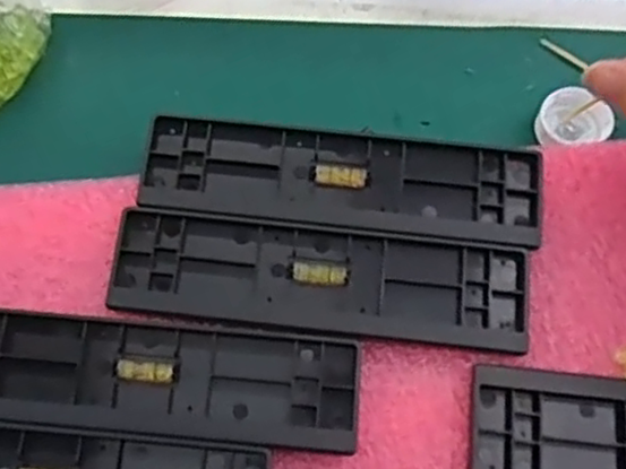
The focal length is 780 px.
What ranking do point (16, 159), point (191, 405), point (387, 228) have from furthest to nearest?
point (16, 159)
point (387, 228)
point (191, 405)

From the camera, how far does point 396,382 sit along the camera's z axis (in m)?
0.294

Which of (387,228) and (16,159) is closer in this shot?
(387,228)

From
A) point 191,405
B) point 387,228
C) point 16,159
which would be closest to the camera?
point 191,405

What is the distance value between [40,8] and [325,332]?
204mm

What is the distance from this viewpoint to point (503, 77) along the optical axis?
36.7 centimetres

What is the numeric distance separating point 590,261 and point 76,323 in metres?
0.203

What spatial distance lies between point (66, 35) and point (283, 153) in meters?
0.127

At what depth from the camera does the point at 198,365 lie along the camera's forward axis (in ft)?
0.944

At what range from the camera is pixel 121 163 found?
0.343m

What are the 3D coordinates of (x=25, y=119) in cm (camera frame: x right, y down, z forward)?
(-13.2, -5.3, 35.3)

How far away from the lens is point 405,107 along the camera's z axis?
1.184 ft

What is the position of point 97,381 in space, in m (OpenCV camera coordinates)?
(-0.080, 0.055, 0.282)

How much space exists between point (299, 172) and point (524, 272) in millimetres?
97

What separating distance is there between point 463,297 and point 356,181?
0.063 meters

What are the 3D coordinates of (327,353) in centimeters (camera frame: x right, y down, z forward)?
(0.5, 4.5, 29.2)

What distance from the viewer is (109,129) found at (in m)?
0.350

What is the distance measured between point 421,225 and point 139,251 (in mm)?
112

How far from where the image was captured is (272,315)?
0.977 ft

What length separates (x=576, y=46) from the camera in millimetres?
367

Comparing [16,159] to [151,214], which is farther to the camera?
[16,159]

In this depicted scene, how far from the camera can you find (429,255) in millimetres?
309

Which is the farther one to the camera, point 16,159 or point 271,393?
point 16,159
